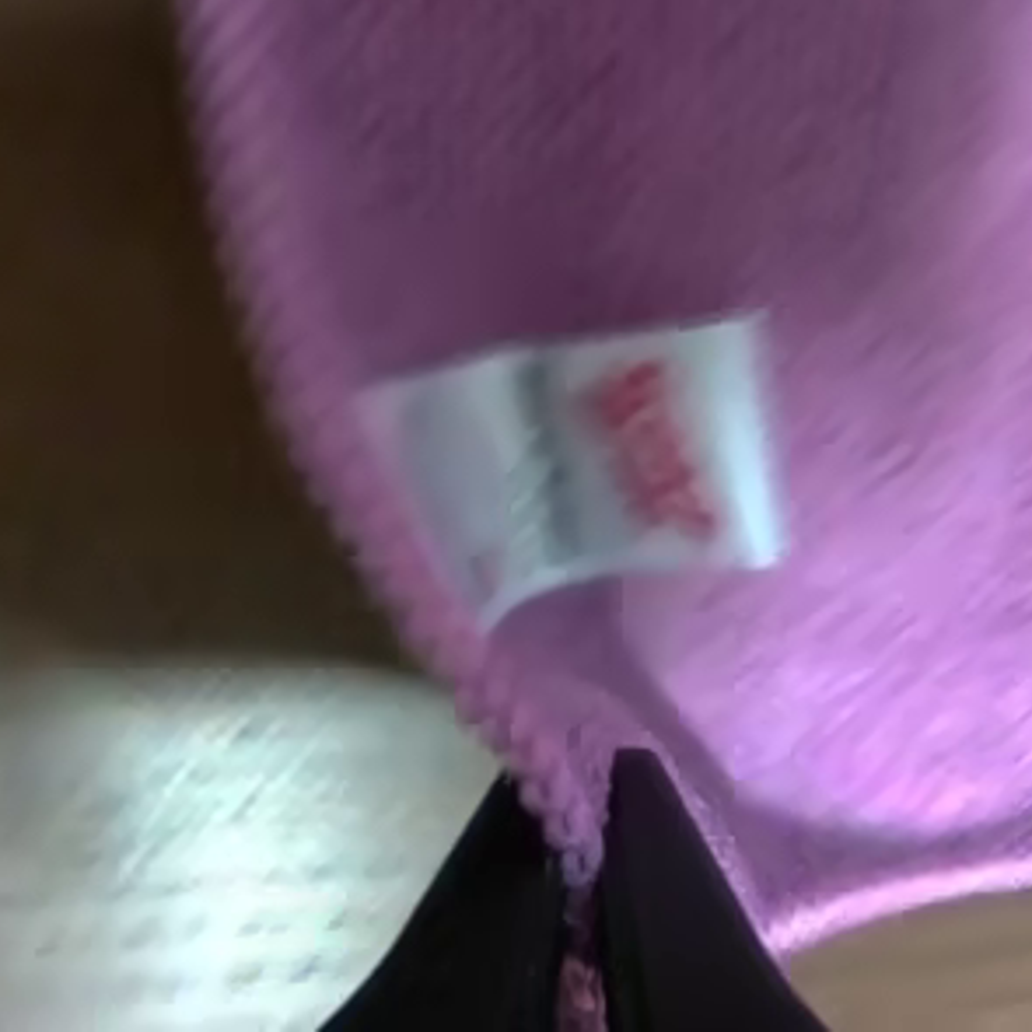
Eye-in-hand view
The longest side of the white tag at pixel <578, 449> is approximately 3.4 centimeters.
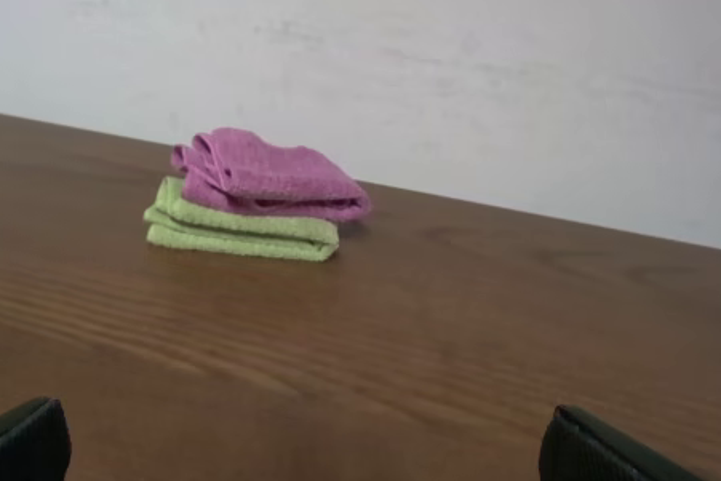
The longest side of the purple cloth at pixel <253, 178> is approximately 17.5 centimeters.
